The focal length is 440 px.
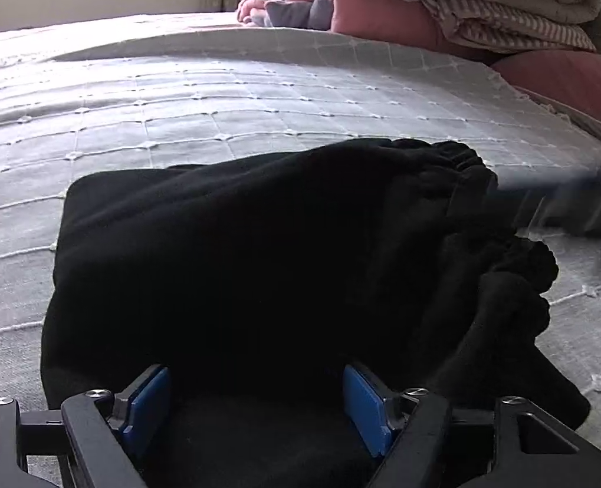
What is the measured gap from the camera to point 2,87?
1.785 ft

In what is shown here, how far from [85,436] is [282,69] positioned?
0.71 m

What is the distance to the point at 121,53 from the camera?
712 mm

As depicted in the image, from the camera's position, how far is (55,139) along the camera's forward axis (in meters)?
0.39

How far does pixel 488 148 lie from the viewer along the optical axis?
0.52 meters

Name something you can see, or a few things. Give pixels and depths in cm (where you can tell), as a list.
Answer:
- black pants (259, 261): 17.0 cm
- stretchy waistband (453, 160)

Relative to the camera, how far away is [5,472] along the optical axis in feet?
0.18

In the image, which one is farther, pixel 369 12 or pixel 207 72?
pixel 369 12

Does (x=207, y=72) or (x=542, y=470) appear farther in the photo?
(x=207, y=72)

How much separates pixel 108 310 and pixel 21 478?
11.0cm

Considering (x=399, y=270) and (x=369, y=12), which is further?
(x=369, y=12)

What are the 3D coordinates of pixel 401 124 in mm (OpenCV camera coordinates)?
(129, -152, 540)

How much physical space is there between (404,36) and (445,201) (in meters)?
0.79

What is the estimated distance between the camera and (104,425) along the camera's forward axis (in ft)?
0.26

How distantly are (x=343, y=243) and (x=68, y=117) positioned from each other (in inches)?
16.22

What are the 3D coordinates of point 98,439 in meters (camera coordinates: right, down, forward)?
(-0.039, 0.038, 0.073)

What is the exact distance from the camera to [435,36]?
862mm

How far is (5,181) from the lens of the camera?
315mm
